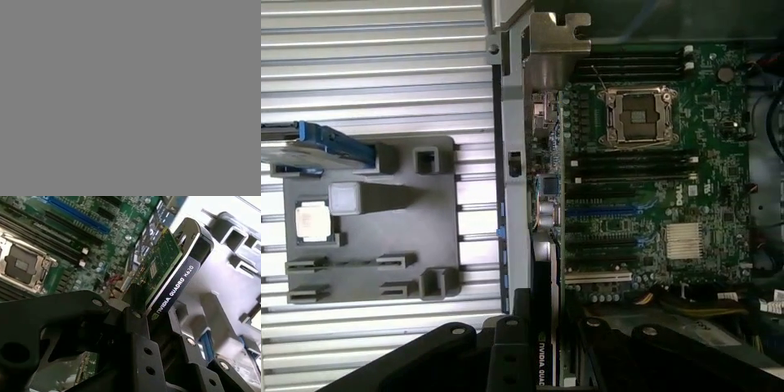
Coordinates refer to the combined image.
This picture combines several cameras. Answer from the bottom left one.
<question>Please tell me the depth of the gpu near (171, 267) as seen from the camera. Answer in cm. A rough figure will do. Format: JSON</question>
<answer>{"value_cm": 13}</answer>
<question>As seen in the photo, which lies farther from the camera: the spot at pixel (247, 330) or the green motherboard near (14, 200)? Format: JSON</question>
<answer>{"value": "spot at pixel (247, 330)"}</answer>
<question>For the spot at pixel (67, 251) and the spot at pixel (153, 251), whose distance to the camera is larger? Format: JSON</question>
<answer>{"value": "spot at pixel (67, 251)"}</answer>
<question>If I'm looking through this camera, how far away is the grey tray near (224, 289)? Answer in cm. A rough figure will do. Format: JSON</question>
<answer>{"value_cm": 42}</answer>
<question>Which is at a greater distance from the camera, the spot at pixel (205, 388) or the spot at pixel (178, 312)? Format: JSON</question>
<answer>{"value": "spot at pixel (178, 312)"}</answer>
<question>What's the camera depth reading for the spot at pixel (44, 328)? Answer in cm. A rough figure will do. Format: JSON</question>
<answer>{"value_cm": 8}</answer>
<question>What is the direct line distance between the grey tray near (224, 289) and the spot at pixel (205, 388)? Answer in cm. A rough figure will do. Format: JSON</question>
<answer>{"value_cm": 37}</answer>
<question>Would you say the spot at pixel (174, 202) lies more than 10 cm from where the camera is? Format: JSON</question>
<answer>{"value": true}</answer>
